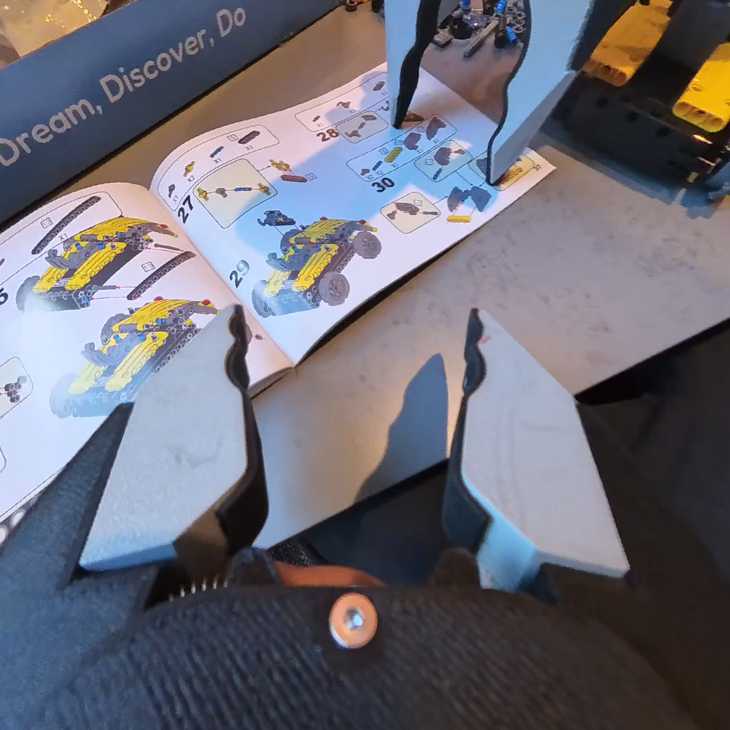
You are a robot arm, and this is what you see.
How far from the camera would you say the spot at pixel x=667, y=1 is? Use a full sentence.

The spot at pixel x=667, y=1 is at a depth of 20.8cm.

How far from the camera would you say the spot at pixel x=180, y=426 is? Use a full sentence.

The spot at pixel x=180, y=426 is at a depth of 8.3cm.

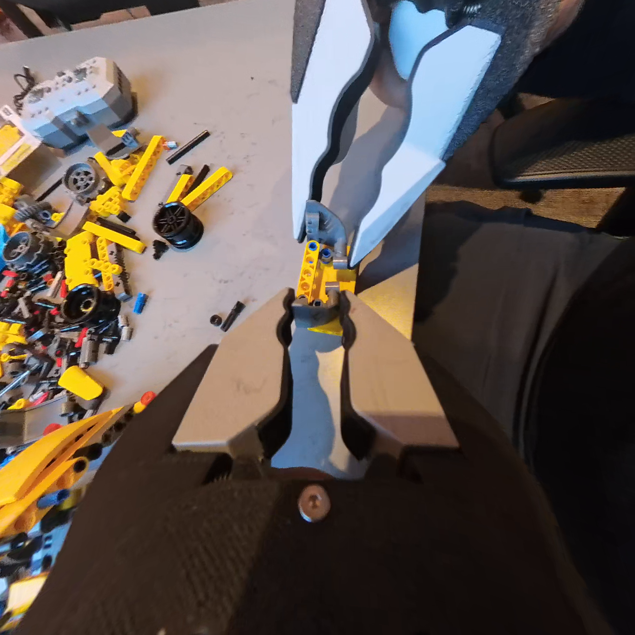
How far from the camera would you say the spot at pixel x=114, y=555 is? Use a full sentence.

The spot at pixel x=114, y=555 is at a depth of 4.4cm.

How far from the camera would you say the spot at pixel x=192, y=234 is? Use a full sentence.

The spot at pixel x=192, y=234 is at a depth of 20.7cm.

